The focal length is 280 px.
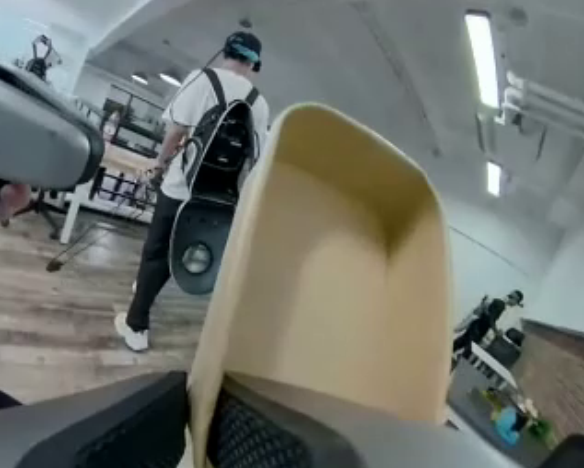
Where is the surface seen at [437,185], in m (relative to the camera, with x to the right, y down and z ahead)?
(2.881, -0.928, 5.545)

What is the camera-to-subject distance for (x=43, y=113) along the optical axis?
6.0 centimetres

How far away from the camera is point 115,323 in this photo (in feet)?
4.203

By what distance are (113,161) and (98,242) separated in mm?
747

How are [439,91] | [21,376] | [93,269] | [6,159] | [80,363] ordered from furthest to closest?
[439,91], [93,269], [80,363], [21,376], [6,159]

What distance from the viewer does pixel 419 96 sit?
402.4cm

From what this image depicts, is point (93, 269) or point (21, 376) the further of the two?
point (93, 269)

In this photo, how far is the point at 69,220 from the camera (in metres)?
1.556

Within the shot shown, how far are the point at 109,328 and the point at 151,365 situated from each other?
1.034 feet

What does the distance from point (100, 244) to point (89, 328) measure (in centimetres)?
100.5

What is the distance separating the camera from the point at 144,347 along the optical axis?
1.272 metres

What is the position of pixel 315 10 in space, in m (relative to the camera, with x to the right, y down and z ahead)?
(0.473, -2.711, 3.014)

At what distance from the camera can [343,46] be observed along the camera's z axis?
3.614 meters

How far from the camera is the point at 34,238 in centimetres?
137.2

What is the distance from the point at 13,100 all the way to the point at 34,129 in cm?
1.2

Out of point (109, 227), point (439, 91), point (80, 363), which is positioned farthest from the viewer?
point (439, 91)

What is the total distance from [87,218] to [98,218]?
0.444ft

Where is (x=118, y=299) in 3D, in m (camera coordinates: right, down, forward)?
(-1.064, 0.427, 1.485)

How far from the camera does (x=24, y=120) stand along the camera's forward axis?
53mm

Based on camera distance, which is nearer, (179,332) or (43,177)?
(43,177)

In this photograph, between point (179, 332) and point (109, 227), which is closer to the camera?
point (179, 332)

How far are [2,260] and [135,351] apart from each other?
99.0 cm

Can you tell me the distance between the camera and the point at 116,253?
75.58 inches
